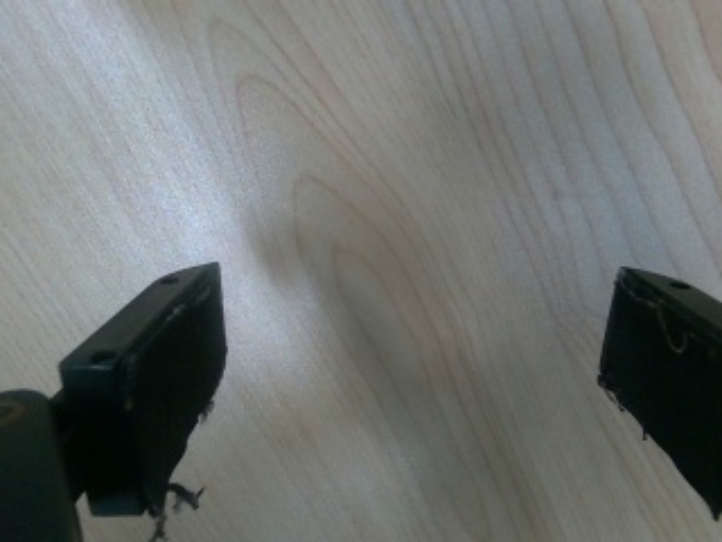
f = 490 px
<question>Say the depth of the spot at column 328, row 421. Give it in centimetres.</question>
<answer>Approximately 14.6 cm</answer>
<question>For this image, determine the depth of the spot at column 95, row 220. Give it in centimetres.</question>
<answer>Approximately 13.2 cm</answer>
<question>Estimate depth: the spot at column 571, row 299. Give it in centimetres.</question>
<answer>Approximately 14.2 cm</answer>
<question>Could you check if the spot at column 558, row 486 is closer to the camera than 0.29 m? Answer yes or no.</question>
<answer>Yes</answer>
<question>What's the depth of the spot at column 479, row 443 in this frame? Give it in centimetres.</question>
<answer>Approximately 14.9 cm</answer>
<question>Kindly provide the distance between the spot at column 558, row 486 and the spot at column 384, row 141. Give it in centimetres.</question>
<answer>Approximately 11.9 cm</answer>
